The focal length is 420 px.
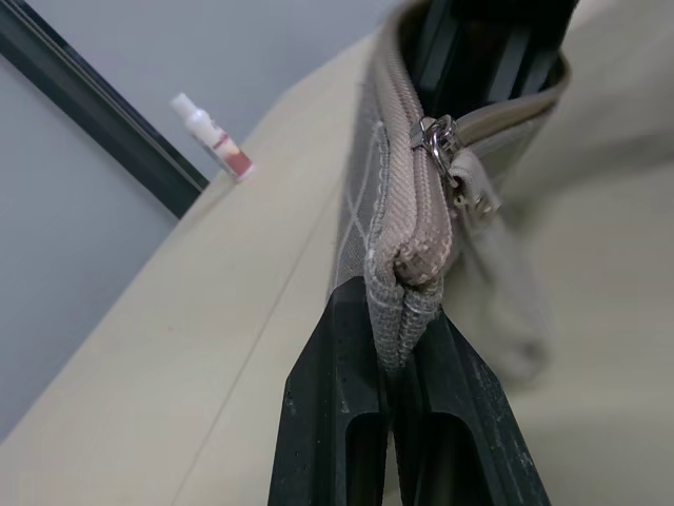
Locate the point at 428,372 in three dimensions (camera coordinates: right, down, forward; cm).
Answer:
(1.4, 1.8, 6.4)

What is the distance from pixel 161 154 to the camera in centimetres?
92.4

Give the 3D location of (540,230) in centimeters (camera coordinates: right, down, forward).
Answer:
(8.5, -1.0, 17.4)

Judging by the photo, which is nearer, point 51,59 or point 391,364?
point 391,364

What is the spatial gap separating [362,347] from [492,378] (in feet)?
0.07

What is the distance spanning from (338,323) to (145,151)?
96.7 centimetres

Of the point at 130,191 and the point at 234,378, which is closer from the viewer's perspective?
the point at 234,378

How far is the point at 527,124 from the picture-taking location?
11.8 centimetres

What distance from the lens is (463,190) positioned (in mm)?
86

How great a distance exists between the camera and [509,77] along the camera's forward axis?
4.76 inches

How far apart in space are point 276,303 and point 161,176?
2.539 ft

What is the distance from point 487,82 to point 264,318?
0.687 feet

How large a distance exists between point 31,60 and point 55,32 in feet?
0.26

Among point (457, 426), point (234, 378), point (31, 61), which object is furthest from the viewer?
point (31, 61)

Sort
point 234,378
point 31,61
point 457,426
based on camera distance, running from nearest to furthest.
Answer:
point 457,426
point 234,378
point 31,61

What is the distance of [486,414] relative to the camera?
6.1 centimetres

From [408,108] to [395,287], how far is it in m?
0.04

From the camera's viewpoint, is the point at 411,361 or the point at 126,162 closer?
the point at 411,361

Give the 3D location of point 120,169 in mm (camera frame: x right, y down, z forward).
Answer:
(-488, -193, 937)

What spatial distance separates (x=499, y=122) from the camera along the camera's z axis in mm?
108

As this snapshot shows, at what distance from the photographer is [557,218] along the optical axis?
173mm

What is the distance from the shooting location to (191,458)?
0.756 feet

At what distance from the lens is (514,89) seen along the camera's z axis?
0.12 meters
